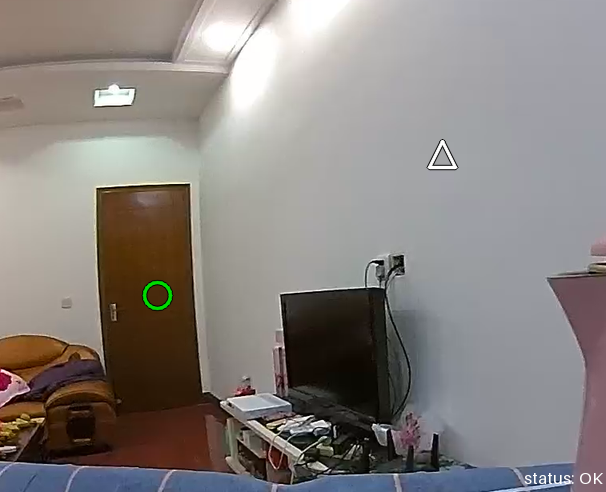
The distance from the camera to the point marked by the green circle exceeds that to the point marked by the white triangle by 2.87 metres.
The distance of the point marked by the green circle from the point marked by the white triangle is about 3.45 metres.
